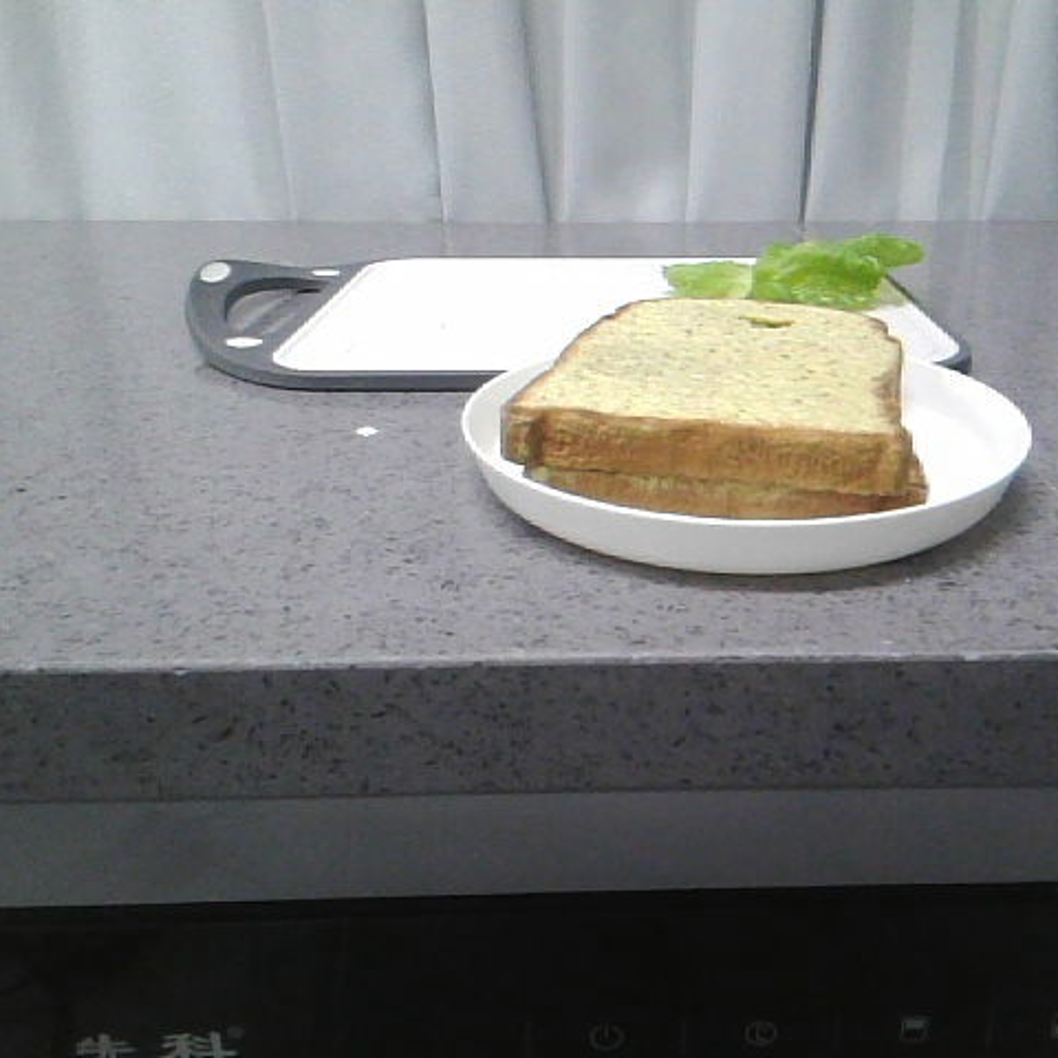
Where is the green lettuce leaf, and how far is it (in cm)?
(840, 267), 54.2 cm
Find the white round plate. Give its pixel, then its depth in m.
(962, 430), 0.383 m
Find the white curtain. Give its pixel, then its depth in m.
(40, 111), 0.816 m
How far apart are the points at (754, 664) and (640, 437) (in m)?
0.076
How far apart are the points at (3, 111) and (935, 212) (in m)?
0.714
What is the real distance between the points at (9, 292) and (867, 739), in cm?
84.3
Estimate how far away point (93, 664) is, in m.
0.260
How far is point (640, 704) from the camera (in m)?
0.266
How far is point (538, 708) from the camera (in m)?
0.265
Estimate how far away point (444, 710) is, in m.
0.264
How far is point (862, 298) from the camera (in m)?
0.543
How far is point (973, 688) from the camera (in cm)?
26.6
